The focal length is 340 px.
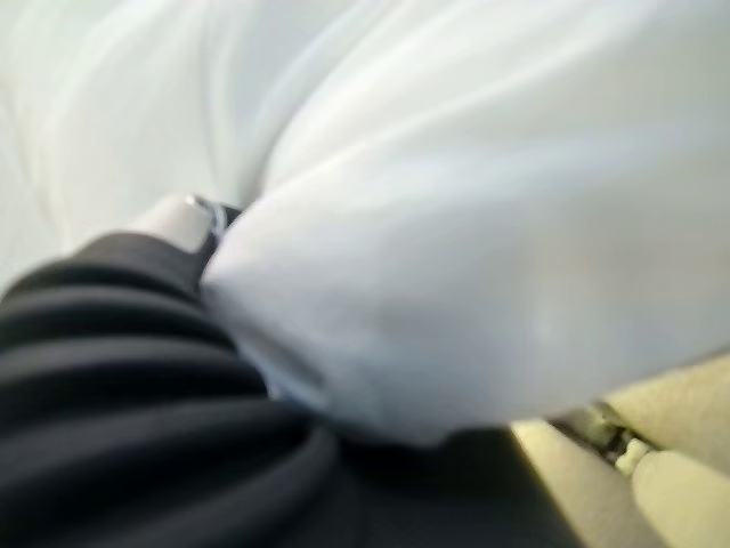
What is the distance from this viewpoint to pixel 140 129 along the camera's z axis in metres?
0.243

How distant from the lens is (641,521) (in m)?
0.357

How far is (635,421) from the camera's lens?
378 mm

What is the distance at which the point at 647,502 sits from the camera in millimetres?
349

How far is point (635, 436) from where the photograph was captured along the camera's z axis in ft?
1.234

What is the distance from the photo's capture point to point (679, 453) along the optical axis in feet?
1.174

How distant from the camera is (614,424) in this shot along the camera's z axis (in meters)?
0.386
